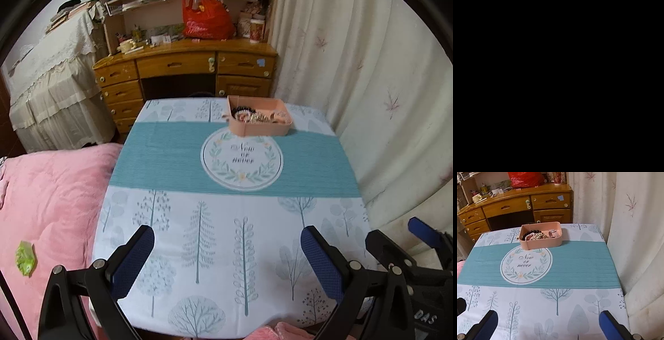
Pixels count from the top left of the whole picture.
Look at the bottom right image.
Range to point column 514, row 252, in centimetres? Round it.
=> 47 cm
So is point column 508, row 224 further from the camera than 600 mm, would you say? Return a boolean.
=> true
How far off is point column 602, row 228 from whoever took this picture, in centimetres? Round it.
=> 56 cm
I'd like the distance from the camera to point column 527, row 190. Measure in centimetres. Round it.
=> 96 cm
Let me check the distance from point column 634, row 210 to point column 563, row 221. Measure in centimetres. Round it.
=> 90 cm
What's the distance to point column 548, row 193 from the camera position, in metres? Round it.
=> 0.91 m
